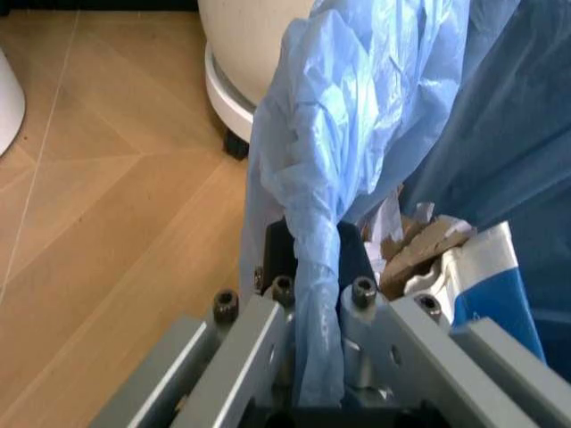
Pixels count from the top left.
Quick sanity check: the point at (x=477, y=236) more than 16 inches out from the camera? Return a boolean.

false

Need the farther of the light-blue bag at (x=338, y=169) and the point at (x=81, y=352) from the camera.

the point at (x=81, y=352)

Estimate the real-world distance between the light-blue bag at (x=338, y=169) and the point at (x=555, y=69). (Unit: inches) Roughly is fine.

approximately 6 inches

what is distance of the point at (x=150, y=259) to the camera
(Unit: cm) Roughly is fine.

approximately 53 centimeters

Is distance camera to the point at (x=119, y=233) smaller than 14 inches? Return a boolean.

false

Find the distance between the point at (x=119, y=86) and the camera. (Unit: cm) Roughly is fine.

approximately 71 centimeters

